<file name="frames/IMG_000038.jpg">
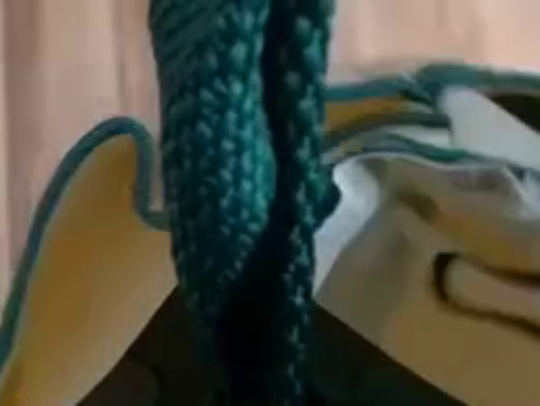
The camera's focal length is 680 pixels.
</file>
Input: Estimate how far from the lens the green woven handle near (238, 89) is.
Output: 2.7 inches
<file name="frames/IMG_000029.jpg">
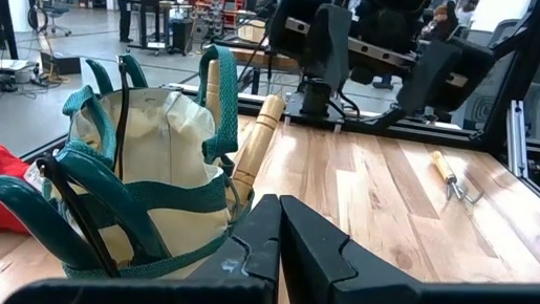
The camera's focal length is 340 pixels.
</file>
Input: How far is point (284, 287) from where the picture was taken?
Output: 12.0 inches
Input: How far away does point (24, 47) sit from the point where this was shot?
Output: 154.4 inches
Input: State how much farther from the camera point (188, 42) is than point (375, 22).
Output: 169.4 inches
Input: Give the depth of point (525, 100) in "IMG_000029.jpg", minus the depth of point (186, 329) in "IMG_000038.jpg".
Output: 25.0 inches
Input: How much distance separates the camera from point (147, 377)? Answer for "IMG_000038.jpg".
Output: 2.6 inches
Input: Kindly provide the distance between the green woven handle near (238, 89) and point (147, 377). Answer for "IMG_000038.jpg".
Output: 1.2 inches
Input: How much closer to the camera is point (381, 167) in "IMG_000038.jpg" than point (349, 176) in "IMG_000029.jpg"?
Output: 12.7 inches
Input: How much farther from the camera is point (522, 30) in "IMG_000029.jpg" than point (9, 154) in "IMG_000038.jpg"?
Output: 16.9 inches
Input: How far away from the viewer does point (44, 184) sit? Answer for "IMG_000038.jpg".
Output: 9.4 inches
